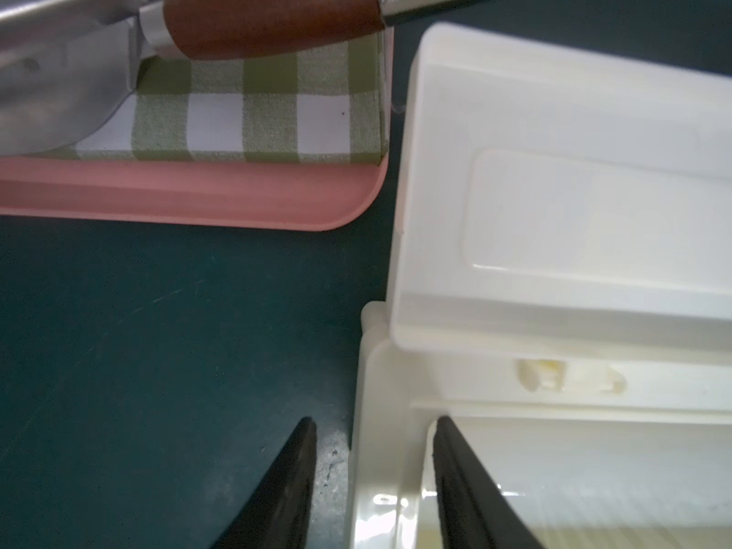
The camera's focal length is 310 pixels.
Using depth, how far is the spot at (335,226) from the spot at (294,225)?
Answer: Close to 0.019 m.
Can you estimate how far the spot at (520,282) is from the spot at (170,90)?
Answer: I get 0.162 m.
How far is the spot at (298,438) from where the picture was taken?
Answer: 0.084 m.
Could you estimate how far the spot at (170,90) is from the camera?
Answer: It's roughly 0.138 m from the lens.
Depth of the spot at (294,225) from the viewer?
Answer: It's about 0.143 m away.
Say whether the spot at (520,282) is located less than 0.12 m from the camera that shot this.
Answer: yes
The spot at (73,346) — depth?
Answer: It's roughly 0.155 m from the lens.
